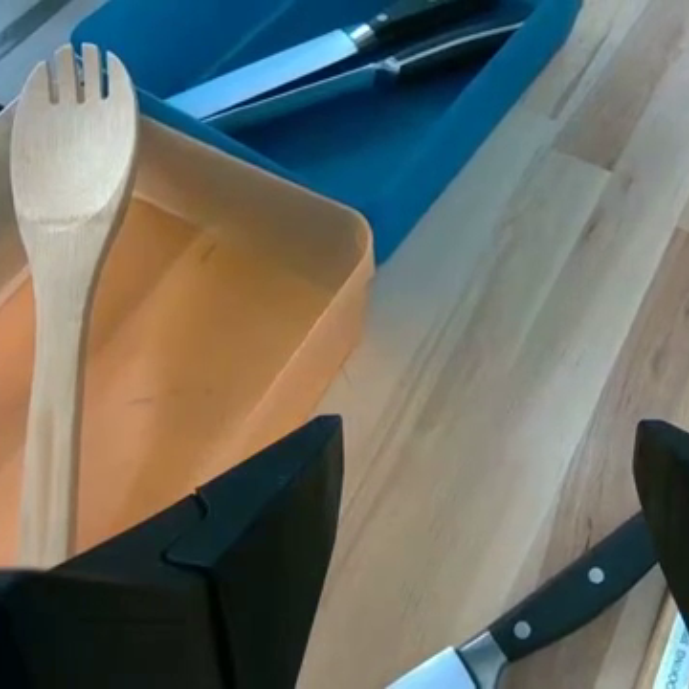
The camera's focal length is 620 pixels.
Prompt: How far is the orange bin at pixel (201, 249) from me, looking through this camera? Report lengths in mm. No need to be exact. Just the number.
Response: 327

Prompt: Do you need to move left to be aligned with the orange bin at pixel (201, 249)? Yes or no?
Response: yes

